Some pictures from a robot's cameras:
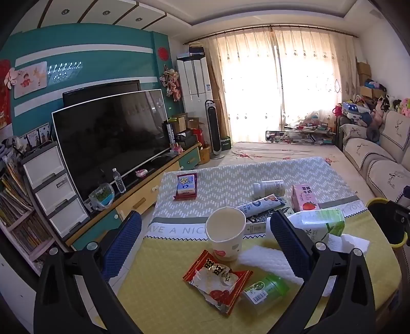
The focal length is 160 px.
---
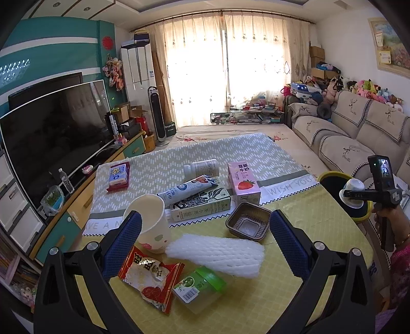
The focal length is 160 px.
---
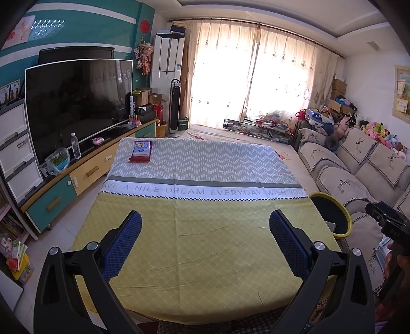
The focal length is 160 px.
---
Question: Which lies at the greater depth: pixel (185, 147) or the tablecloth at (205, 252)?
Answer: pixel (185, 147)

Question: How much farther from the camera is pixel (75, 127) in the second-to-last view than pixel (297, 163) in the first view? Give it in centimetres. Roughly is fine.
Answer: 71 centimetres

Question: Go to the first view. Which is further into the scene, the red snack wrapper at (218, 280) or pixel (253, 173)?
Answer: pixel (253, 173)

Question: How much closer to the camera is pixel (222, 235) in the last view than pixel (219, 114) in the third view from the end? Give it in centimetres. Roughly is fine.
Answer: 246 centimetres

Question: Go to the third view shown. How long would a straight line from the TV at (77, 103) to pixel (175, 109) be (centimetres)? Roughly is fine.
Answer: approximately 160 centimetres

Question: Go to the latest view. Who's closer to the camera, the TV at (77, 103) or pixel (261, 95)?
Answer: the TV at (77, 103)

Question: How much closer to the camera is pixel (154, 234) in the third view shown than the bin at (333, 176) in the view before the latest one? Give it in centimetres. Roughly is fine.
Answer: 15 centimetres

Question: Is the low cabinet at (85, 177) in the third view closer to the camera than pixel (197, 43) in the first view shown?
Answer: yep

